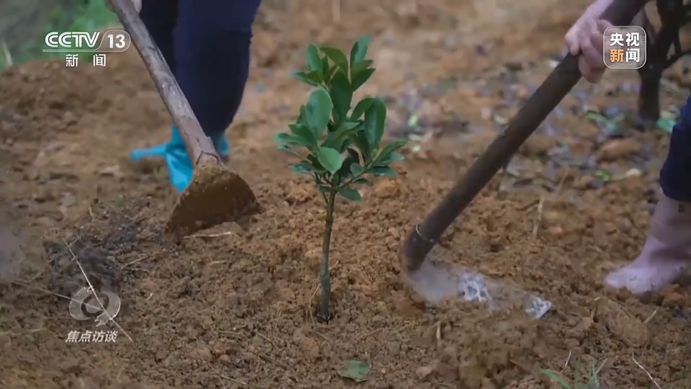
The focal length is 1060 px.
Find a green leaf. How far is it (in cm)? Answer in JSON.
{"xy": [375, 124], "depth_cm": 185.9}
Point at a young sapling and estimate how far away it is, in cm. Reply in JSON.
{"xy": [339, 137], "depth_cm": 185.0}
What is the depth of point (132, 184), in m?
2.598
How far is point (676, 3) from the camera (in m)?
2.744
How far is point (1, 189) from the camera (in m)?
2.531
